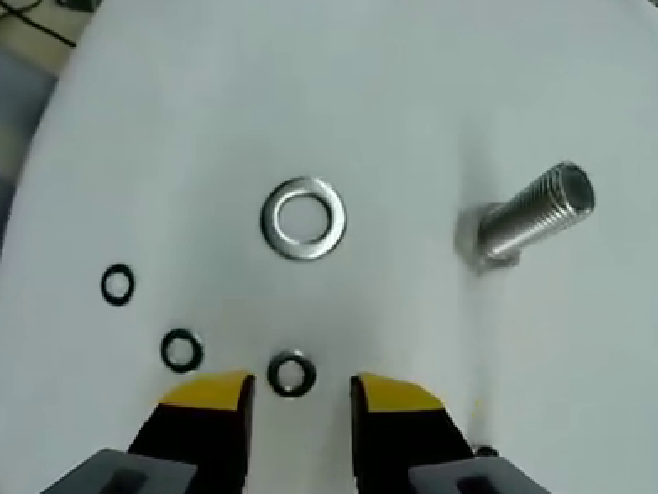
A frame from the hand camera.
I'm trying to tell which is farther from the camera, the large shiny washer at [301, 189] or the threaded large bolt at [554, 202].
the large shiny washer

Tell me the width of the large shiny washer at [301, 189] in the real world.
3.4 cm

